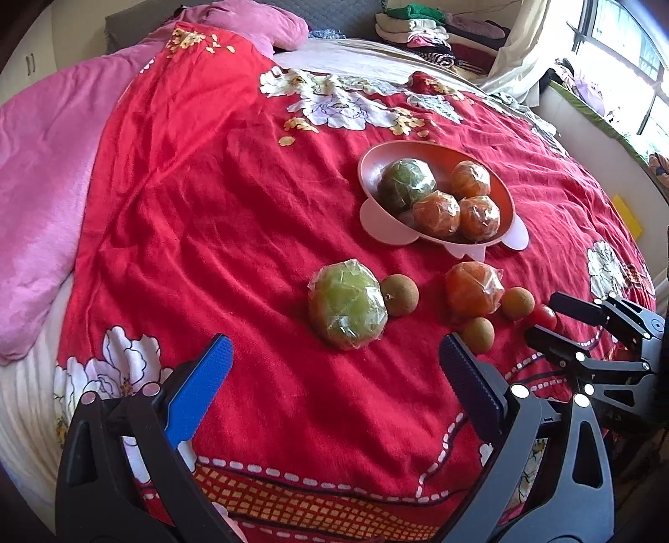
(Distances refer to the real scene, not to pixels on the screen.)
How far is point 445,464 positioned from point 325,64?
2.756 feet

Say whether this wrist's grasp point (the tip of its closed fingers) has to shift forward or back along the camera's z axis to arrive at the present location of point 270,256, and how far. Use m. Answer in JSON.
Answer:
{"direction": "forward", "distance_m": 0.036}

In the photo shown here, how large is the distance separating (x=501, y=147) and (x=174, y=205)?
421 millimetres

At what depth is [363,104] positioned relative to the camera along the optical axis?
0.316 meters

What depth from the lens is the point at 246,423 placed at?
0.102m

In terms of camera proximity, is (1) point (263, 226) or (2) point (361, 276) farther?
(1) point (263, 226)

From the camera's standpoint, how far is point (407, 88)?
0.432 m

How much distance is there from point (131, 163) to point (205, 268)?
154mm

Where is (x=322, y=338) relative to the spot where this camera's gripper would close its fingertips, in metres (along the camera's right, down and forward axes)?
(-0.006, 0.003, 0.001)

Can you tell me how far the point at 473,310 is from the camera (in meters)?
0.145

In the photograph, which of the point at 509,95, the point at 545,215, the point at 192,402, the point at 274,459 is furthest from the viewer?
the point at 509,95

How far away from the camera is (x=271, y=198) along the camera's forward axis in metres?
0.184

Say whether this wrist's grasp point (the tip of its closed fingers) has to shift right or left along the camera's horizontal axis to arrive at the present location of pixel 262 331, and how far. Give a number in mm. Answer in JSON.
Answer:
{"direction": "left", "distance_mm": 38}

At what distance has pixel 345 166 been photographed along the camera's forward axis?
0.728 ft

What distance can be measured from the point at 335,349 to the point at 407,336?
0.047 meters

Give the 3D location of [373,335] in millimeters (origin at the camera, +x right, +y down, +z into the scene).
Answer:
(20, 35, 127)

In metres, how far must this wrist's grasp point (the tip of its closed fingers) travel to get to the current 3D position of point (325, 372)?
0.020

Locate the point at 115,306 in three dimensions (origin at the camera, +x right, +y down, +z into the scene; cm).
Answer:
(-15.2, 2.7, 13.0)

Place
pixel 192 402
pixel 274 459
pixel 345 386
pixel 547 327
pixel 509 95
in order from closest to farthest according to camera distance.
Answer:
pixel 192 402 → pixel 274 459 → pixel 345 386 → pixel 547 327 → pixel 509 95

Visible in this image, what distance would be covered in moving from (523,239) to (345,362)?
0.614ft

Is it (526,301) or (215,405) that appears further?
(526,301)

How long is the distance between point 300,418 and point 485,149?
0.368 m

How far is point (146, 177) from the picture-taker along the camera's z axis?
19.0 centimetres

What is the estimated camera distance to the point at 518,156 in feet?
0.965

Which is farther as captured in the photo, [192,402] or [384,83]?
[384,83]

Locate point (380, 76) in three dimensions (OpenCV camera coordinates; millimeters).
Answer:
(122, -499, 531)

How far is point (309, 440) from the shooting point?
10.3 cm
